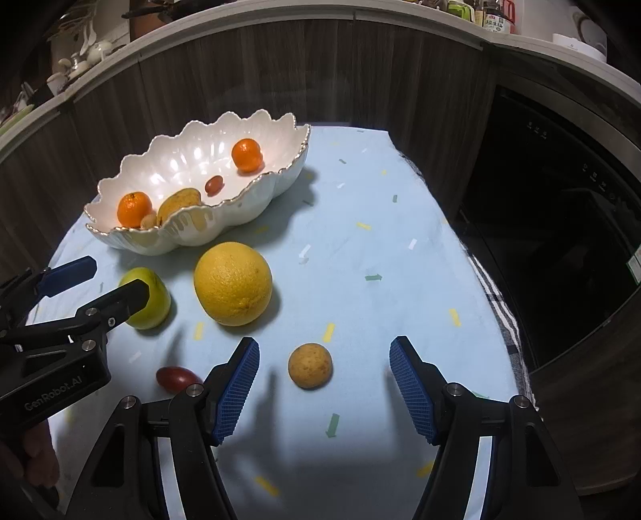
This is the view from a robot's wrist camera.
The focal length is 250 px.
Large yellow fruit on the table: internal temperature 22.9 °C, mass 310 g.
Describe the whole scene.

A table covered with a light blue cloth holds a white scalloped bowl and several loose fruit-like items in yellow, green, brown and dark red. Black gripper fingers with blue pads reach in from the bottom, and another black gripper is at the left. Behind the table is a curved kitchen counter with dark wood-look cabinets and a black oven-like appliance on the right.

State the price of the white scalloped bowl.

Can't tell from the photo.

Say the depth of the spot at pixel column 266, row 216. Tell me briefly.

Around 0.245 m.

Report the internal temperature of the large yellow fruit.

22.9 °C

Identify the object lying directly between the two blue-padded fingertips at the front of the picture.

It is a small, round, brown item that looks like a potato or a kiwi.

